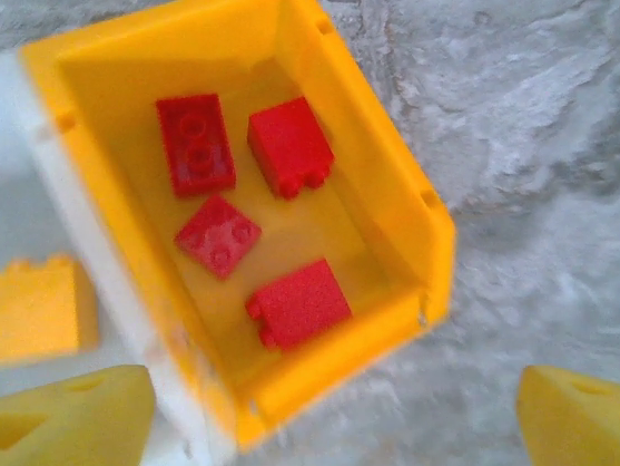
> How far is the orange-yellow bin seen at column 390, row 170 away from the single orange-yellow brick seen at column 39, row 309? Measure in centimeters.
16.1 centimeters.
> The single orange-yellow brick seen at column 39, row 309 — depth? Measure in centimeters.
18.9 centimeters.
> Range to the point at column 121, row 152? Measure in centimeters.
23.7 centimeters.
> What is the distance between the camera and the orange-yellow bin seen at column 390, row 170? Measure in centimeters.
18.8 centimeters.
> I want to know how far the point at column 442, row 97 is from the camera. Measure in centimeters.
28.5 centimeters.
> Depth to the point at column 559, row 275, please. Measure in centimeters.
27.4 centimeters.
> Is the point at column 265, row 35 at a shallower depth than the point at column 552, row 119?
Yes.
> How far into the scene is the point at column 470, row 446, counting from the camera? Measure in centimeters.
24.3 centimeters.
